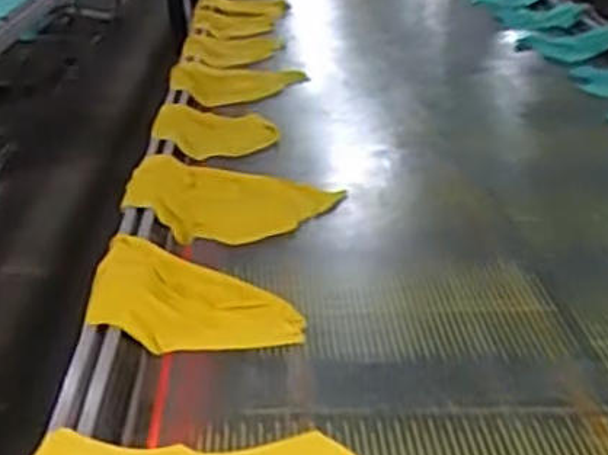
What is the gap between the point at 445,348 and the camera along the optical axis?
1.207 metres

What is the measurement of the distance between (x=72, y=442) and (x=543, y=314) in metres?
0.696

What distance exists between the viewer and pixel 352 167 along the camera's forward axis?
1925 millimetres

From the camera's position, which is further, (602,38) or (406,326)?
(602,38)

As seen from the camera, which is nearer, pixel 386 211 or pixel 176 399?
pixel 176 399

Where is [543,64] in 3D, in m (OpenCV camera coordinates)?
(0.707, -0.485, 2.591)

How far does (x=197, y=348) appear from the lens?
1191mm

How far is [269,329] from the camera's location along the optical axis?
3.985 ft

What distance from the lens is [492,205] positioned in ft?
5.078

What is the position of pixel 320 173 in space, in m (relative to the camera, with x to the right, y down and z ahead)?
(0.036, -0.121, 1.912)

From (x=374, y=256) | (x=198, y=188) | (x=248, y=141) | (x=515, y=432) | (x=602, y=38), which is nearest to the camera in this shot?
(x=515, y=432)

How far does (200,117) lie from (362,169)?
1.518ft

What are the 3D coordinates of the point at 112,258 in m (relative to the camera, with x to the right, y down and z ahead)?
(-0.307, 0.049, 1.349)

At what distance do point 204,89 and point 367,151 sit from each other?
664 mm

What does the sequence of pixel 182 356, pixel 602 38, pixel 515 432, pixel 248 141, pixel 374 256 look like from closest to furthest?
pixel 515 432
pixel 182 356
pixel 374 256
pixel 248 141
pixel 602 38

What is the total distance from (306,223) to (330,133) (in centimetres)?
50.8

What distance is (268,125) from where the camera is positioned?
6.605 ft

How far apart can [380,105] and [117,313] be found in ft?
4.666

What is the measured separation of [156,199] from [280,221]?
0.783ft

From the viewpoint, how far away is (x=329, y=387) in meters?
1.126

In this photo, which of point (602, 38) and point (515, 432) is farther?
point (602, 38)

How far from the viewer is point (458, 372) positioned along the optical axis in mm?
1140

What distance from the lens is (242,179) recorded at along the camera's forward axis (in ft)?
5.737
